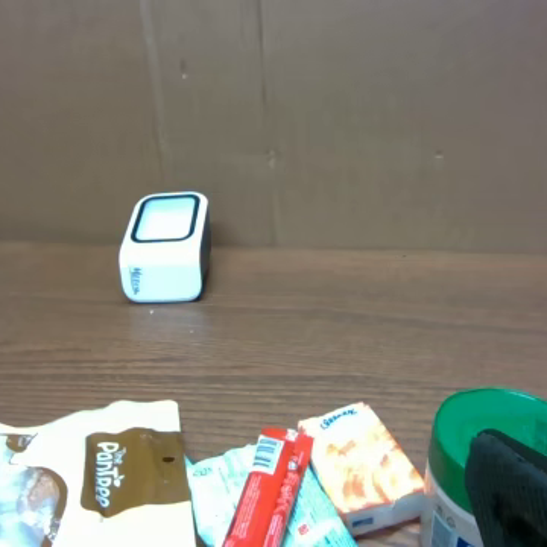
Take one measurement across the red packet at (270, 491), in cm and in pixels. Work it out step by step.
Real size ≈ 2.8 cm
Edges: (245, 483), (294, 500)
Apparent size = sqrt((294 - 245)^2 + (500 - 483)^2) = 52 px
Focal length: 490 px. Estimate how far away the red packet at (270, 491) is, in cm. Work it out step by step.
Depth = focal length * real size / apparent size = 490 * 2.8 / 52 = 26.4 cm
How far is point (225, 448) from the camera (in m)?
0.341
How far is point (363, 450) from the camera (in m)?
0.297
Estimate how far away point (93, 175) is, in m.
0.700
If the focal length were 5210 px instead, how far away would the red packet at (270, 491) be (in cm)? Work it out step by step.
Depth = focal length * real size / apparent size = 5210 * 2.8 / 52 = 280.5 cm
